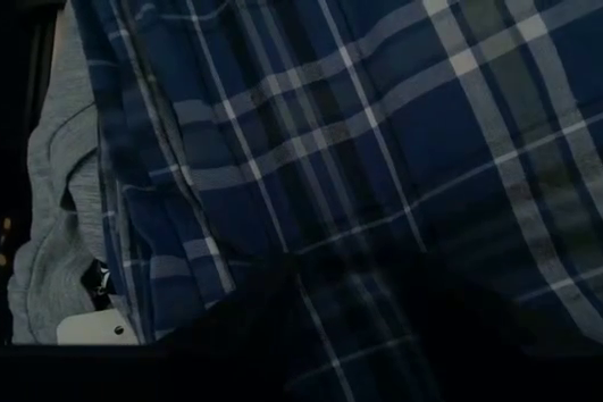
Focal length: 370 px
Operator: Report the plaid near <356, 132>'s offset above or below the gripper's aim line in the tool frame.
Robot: up: 0.036 meters
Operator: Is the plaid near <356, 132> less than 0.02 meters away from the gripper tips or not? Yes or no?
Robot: no
